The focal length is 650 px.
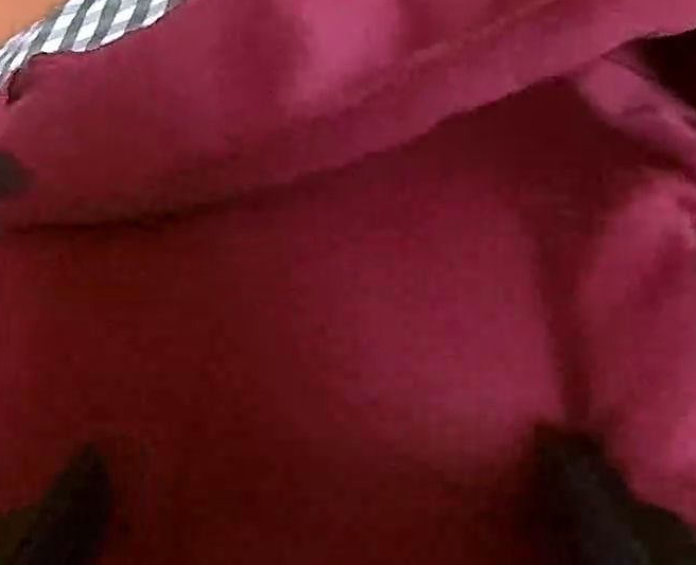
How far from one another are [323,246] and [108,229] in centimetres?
7.5

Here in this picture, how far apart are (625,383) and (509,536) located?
0.04 metres

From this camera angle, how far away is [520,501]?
4.13 inches

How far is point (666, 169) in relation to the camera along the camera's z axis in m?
0.13

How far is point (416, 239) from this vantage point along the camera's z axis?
145mm

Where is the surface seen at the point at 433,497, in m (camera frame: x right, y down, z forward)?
(0.015, 0.038, 0.110)

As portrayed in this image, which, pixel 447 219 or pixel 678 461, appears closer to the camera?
pixel 678 461

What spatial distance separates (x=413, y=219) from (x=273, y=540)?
0.08 m

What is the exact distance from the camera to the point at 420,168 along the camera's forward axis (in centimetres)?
15.5

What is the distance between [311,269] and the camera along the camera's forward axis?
15.0cm

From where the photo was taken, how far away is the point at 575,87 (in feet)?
0.48

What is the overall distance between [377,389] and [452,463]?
0.072ft

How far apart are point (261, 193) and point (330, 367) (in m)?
0.06

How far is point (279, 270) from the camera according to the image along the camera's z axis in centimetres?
15.3

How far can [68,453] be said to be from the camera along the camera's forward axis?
14.1 cm

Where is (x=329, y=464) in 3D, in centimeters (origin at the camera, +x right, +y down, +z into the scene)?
(-0.3, 3.4, 12.0)

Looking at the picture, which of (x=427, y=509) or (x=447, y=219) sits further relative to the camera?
(x=447, y=219)

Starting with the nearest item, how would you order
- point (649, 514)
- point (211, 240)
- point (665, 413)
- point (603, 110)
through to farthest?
point (649, 514) < point (665, 413) < point (603, 110) < point (211, 240)

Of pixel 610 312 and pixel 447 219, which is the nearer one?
pixel 610 312

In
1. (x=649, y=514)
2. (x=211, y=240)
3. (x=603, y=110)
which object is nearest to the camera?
(x=649, y=514)

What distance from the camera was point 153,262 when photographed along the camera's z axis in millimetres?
171

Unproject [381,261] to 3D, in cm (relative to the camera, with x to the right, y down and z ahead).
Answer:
(0.7, -0.5, 14.5)

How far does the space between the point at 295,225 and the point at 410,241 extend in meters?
0.03
